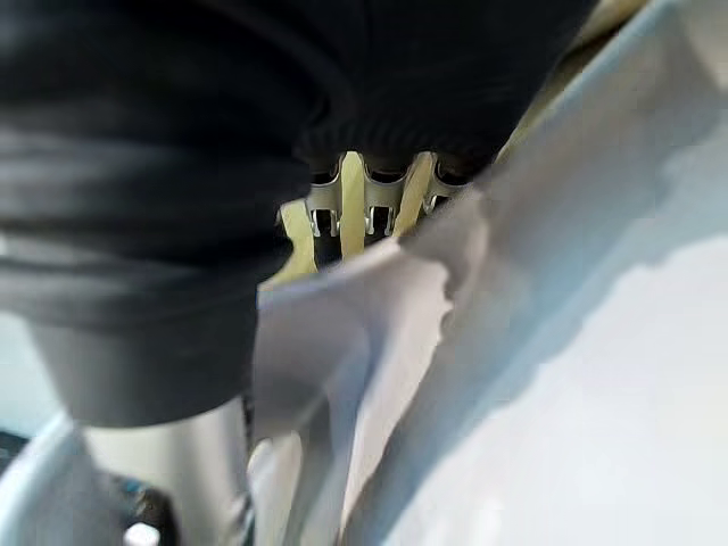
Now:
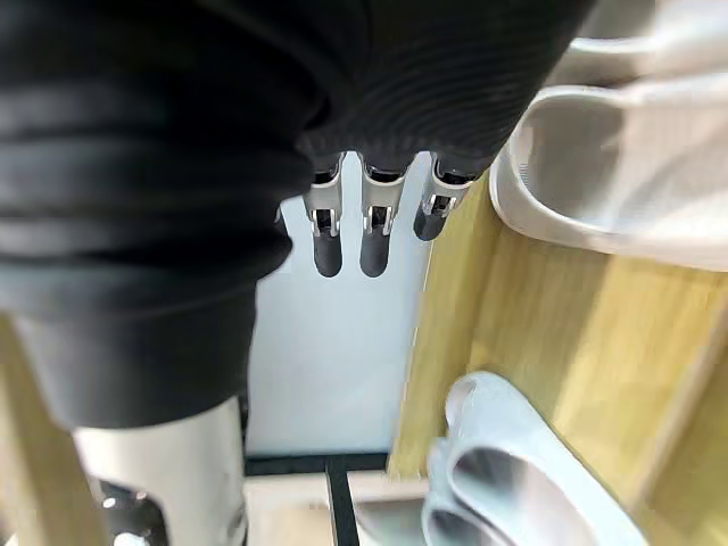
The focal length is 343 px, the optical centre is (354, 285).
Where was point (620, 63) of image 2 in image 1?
out of view
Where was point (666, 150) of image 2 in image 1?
out of view
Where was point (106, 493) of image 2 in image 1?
on the gripper
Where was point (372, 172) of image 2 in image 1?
on the gripper
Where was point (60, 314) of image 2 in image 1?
on the gripper
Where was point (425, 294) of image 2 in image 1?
hidden
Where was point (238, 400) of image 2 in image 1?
on the gripper
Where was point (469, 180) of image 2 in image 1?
on the gripper
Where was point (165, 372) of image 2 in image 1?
on the gripper
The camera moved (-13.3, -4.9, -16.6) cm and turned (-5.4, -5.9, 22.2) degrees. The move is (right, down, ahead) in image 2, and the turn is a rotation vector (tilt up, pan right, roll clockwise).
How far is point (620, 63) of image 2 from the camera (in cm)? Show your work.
Same point in image 1: out of view, so can't triangulate
Depth by eye ≈ 18.9 cm
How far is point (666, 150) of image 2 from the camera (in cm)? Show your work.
Same point in image 1: out of view, so can't triangulate
Depth by eye ≈ 17.5 cm
